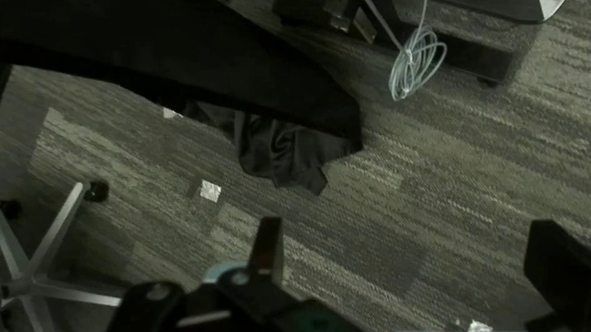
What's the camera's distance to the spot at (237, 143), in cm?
approx. 128.7 cm
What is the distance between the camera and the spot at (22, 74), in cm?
approx. 165.7 cm
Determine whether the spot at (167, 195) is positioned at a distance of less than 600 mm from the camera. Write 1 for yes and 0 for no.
0
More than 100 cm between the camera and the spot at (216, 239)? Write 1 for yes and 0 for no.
1
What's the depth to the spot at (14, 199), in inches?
approx. 65.8 in
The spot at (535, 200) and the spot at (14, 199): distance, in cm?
approx. 168.1 cm
